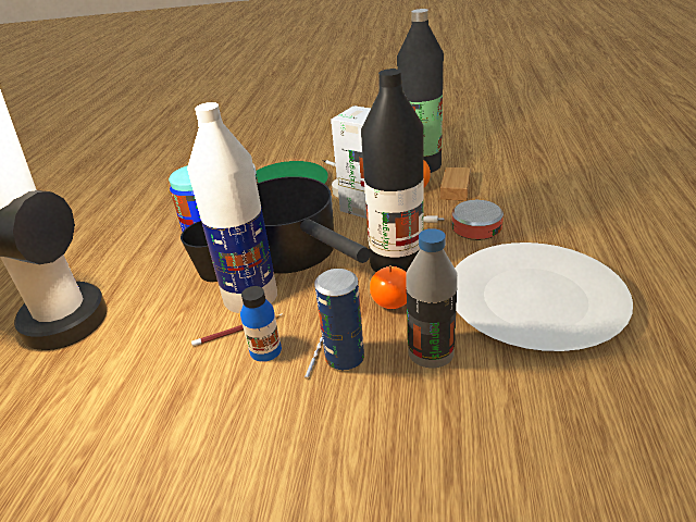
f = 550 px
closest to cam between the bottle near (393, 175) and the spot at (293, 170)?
The bottle near (393, 175)
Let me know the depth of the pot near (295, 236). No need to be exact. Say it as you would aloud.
Eighty-eight centimetres
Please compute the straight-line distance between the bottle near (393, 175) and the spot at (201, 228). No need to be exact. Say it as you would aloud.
Thirty-five centimetres
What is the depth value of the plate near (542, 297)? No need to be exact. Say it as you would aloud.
Eighty-one centimetres
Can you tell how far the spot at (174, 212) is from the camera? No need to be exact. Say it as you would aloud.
One hundred twelve centimetres
